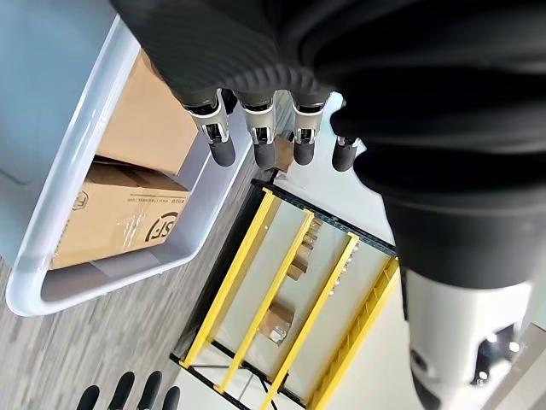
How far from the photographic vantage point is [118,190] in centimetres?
37.8

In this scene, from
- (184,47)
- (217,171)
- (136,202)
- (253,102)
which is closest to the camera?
(184,47)

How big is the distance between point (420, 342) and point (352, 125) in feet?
0.189

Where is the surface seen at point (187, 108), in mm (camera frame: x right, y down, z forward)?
(-44, -54, 128)

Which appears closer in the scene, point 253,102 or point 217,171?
point 253,102

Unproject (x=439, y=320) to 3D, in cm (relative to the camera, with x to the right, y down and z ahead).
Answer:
(3.8, 2.3, 6.3)

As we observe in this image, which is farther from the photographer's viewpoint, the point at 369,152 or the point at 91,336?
the point at 91,336

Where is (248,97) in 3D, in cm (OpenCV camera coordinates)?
(-1.4, -5.7, 12.4)

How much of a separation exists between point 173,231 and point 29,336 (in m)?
0.530

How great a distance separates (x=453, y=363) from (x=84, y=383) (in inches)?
51.25

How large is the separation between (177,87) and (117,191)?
1.100 feet

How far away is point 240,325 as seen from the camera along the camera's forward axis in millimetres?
1700

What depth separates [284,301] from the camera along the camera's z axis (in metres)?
1.671

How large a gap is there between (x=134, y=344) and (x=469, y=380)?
1362mm

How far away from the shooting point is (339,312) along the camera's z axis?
1.671m

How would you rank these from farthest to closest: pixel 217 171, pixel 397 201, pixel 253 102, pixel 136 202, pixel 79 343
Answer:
pixel 79 343
pixel 217 171
pixel 136 202
pixel 253 102
pixel 397 201

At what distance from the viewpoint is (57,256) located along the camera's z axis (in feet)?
1.114

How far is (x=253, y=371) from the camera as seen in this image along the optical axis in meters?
1.647

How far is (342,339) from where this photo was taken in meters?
1.664

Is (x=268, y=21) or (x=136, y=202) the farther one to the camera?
(x=136, y=202)

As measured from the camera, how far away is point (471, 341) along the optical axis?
61mm

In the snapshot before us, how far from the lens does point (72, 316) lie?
2.617ft

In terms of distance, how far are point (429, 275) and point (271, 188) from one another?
4.947ft
